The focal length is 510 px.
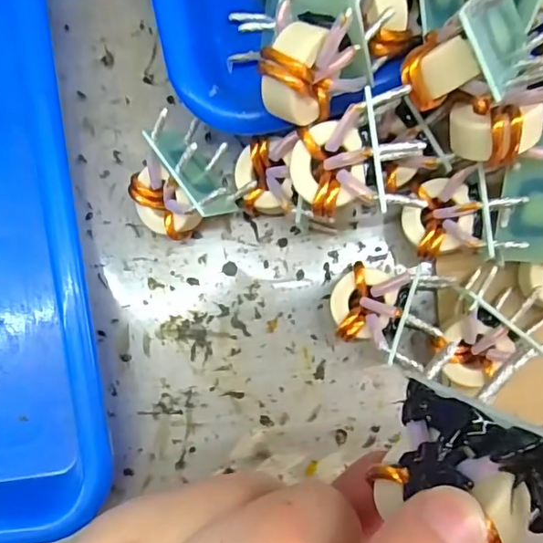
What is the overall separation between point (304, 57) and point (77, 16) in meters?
0.118

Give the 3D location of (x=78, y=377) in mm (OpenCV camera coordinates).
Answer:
(-73, 40, 182)

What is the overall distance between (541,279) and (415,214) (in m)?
0.053

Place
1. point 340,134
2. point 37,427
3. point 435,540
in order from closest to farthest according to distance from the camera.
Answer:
point 435,540 < point 340,134 < point 37,427

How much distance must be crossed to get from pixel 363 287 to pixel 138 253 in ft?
0.310

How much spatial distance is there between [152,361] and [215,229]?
0.062 metres

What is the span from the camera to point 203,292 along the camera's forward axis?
216 millimetres

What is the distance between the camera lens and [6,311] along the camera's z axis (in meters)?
0.207

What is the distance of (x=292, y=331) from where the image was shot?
0.217 metres

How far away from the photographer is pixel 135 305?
0.214 meters

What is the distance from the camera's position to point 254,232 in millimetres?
220

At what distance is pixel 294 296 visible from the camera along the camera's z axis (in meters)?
0.219

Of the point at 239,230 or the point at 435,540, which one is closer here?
the point at 435,540

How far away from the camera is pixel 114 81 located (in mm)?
223

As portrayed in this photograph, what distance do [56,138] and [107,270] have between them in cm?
5.5

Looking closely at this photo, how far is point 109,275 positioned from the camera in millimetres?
214

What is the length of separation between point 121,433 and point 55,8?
0.590 feet

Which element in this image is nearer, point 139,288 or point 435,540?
point 435,540

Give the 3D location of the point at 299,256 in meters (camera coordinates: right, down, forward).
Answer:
(0.011, -0.005, 0.221)

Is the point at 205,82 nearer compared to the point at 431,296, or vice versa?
the point at 205,82

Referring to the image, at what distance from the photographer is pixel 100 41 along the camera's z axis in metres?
0.224

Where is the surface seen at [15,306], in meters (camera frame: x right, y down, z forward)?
(-0.109, 0.015, 0.207)

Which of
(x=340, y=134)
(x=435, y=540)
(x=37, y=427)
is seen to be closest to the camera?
(x=435, y=540)
